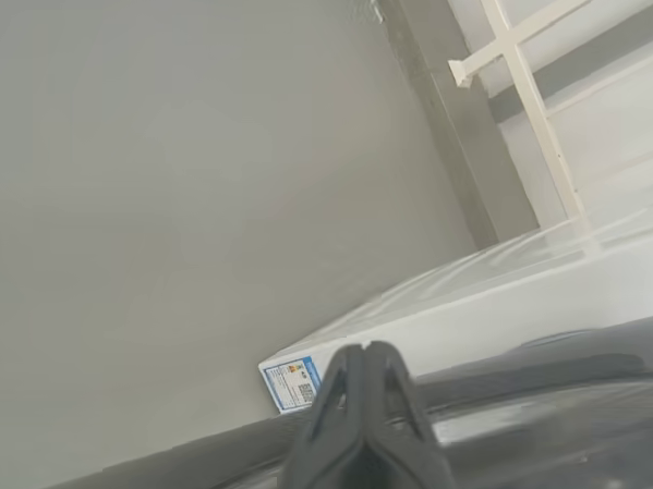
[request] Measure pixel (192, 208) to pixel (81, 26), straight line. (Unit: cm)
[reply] Just about 27 cm.
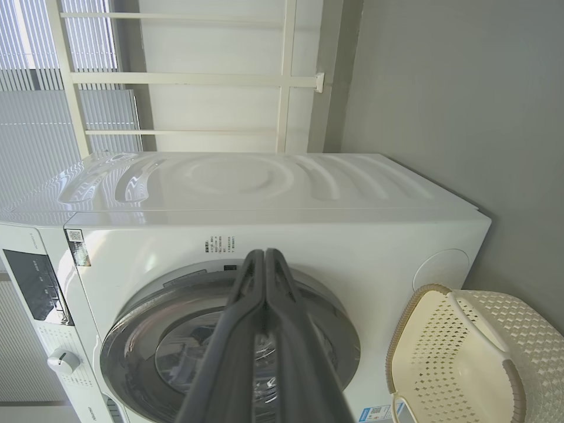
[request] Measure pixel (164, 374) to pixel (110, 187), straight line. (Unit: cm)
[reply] Just about 37 cm.
